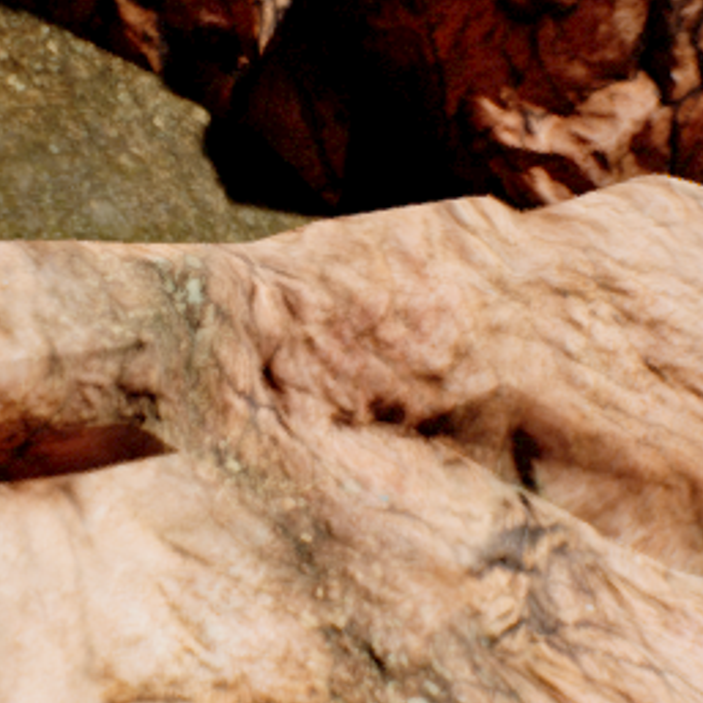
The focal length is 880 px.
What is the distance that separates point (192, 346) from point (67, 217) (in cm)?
291

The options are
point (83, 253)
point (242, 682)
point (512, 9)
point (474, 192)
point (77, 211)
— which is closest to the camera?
point (242, 682)

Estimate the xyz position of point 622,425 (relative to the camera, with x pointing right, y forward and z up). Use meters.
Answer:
(4.05, 14.03, -1.06)

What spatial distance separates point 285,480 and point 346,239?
14.2ft

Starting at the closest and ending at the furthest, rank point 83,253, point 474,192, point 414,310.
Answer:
point 83,253, point 414,310, point 474,192

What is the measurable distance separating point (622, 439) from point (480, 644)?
4.40 metres

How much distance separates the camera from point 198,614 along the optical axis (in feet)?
33.3

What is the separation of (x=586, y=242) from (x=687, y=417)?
330 centimetres

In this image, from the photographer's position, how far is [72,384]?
10194 millimetres

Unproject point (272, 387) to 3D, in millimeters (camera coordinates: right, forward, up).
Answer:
(-1247, 13175, -490)

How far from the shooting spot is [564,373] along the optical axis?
45.8 ft

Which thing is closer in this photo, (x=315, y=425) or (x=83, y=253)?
(x=83, y=253)

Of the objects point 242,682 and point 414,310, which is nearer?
point 242,682

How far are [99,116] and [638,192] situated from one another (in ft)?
32.5

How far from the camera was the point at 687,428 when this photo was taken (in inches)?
569

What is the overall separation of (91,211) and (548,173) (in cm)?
833

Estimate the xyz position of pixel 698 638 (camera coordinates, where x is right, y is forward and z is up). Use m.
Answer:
(4.62, 12.84, -3.82)

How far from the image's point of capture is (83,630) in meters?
9.60

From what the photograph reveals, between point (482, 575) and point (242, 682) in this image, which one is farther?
point (482, 575)

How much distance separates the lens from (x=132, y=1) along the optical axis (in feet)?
47.0

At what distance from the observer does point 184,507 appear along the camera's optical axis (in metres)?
11.4

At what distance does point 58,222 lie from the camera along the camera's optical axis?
1272 centimetres

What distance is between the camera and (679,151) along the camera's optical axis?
17396 millimetres
